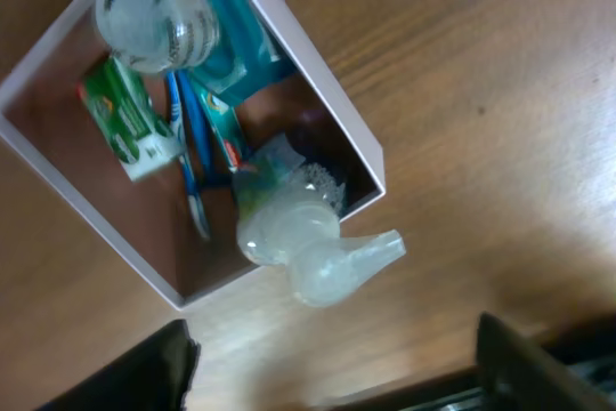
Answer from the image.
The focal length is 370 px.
Determine the vector, in centimeters, from the camera's origin to the bottle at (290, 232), with components along x right, y down, z forward.
(-1.5, 1.5, 19.7)
xyz of the green packet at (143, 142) relative to the camera, in centimeters, axes x right, y down, z forward.
(-13.9, -4.9, 29.2)
